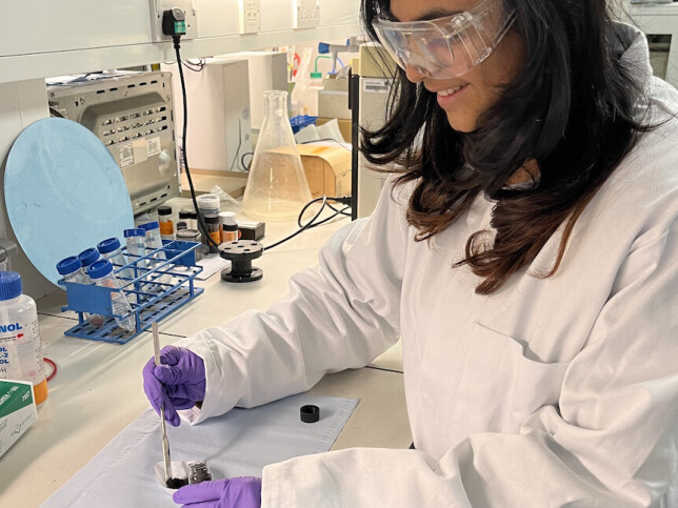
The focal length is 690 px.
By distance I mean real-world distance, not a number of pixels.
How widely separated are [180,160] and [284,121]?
1.36ft

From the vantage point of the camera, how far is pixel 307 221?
2.02 m

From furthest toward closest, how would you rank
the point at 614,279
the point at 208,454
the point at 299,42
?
1. the point at 299,42
2. the point at 208,454
3. the point at 614,279

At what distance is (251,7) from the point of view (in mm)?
1950

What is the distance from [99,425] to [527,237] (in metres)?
0.69

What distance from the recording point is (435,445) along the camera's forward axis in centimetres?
96

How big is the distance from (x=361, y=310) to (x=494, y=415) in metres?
0.38

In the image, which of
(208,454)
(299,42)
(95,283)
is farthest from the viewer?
(299,42)

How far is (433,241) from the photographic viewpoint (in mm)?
1014

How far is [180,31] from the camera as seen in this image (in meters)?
1.59

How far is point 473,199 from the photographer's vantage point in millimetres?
988

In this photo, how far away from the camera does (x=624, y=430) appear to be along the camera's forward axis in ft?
2.25

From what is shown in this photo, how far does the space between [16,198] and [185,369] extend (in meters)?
0.60

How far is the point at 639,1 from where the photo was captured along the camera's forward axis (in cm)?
118

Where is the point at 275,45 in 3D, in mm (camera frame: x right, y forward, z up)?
(-197, 2119, 643)

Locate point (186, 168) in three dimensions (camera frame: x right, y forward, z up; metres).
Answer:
(-0.40, 1.81, 0.22)

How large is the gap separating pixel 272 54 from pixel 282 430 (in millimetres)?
1923

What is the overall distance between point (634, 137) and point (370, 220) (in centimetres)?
50

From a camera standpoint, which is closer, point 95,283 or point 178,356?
point 178,356

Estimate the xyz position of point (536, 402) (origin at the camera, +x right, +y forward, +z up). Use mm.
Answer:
(236, 817, -177)

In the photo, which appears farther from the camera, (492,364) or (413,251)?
(413,251)

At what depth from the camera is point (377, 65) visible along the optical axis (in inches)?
66.9

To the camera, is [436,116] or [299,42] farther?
[299,42]
